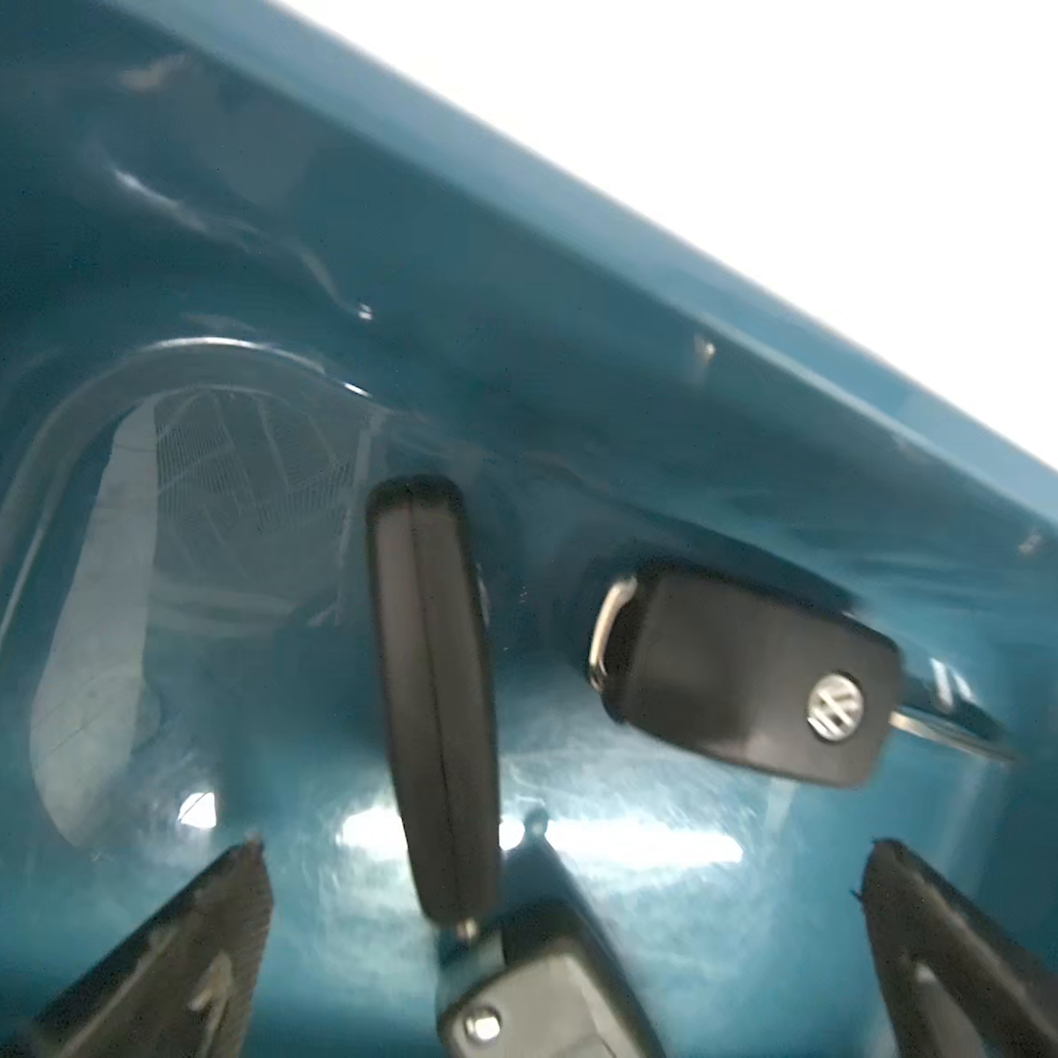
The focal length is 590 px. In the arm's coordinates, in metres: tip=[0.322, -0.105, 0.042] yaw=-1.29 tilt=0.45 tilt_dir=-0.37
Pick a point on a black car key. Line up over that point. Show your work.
Black car key: pixel (435, 697)
Going straight down, the gripper lands at: (517, 782)
Offset right in the picture ≈ -0.019 m
Offset up in the picture ≈ 0.029 m
Picture right, in the arm's axes = (cos(yaw), sin(yaw)) = (cos(-1.29), sin(-1.29)) = (0.277, -0.961)
Picture up, in the arm's axes = (-sin(yaw), cos(yaw)) = (0.961, 0.277)
Move = offset right × picture right + offset up × picture up = -0.019 × (0.277, -0.961) + 0.029 × (0.961, 0.277) = (0.023, 0.026) m
Goal = tip + move = (0.322, -0.105) + (0.023, 0.026) = (0.345, -0.079) m
Length of the move = √(0.023² + 0.026²) = 0.035 m
Lined up before the move (within 0.02 m)? 0.035 ≥ 0.02, so no
